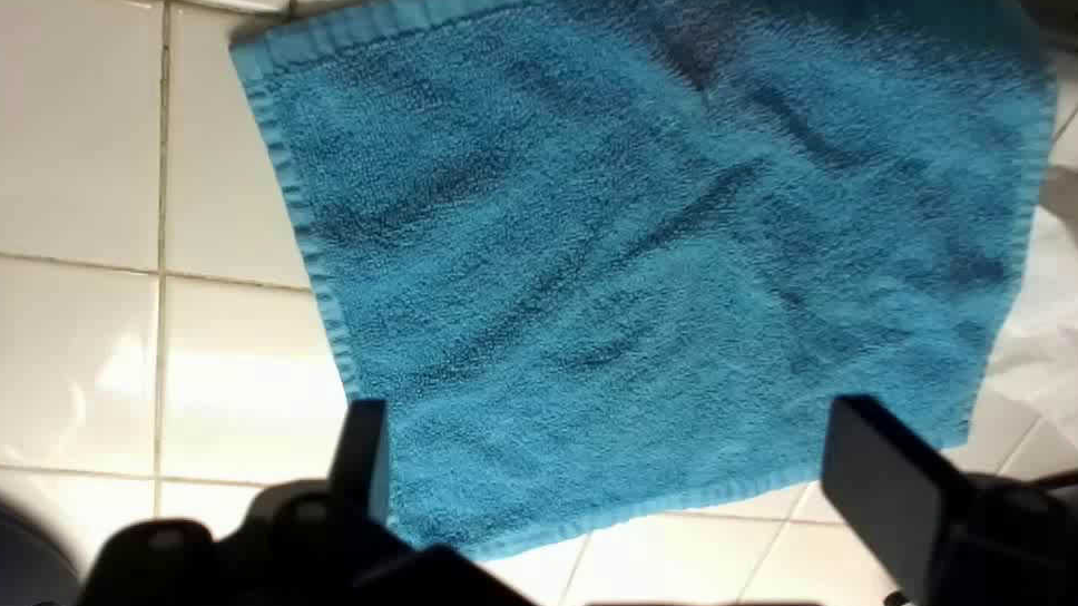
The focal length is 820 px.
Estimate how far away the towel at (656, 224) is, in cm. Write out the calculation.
Real span ≈ 30.6 cm
Endpoints: (320, 306), (1049, 129)
Span in the image = √((1049 - 320)² + (306 - 129)²) = 750 px
Depth = focal length × real span / span in the image = 820 × 30.6 / 750 = 33.5 cm
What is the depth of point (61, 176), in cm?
30.0
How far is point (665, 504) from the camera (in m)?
0.425
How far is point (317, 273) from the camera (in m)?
0.327
